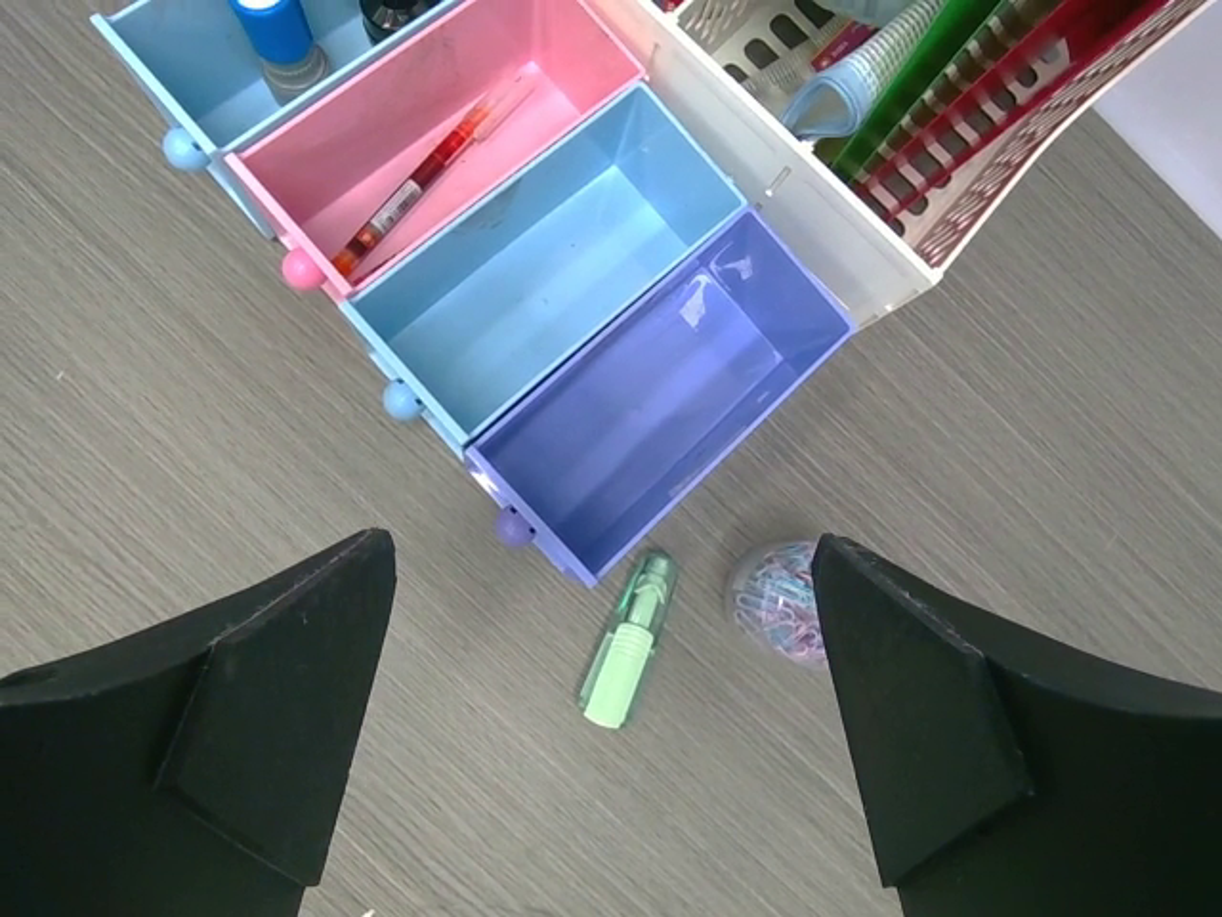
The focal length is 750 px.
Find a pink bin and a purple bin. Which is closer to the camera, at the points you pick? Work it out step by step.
Pink bin: at (319, 172), depth ≈ 34.2 cm
Purple bin: at (621, 430), depth ≈ 38.0 cm
Depths: 34.2 < 38.0
Closer to the camera: pink bin
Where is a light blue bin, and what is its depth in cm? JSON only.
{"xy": [493, 304], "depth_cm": 37.5}
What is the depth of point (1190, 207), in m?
0.464
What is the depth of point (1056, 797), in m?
0.068
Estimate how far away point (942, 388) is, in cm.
41.7
